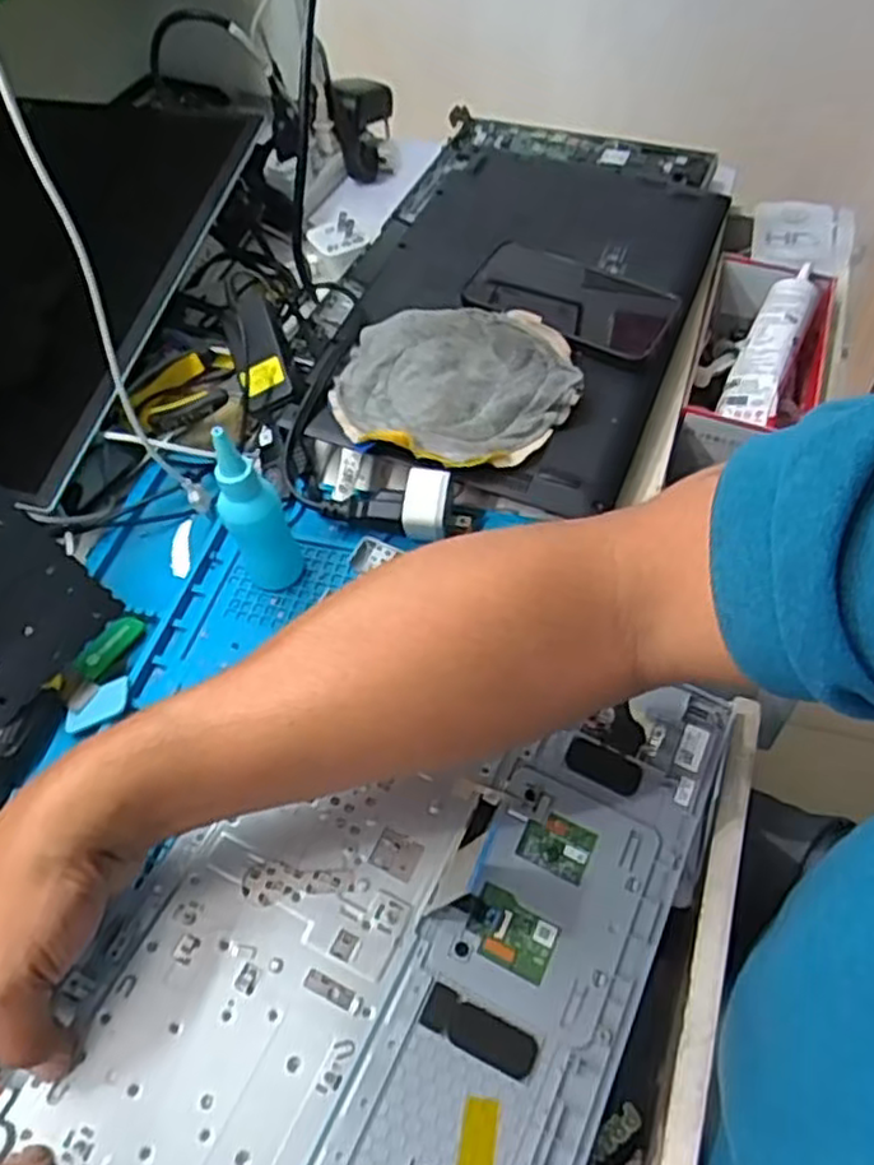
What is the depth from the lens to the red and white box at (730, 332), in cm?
64.9
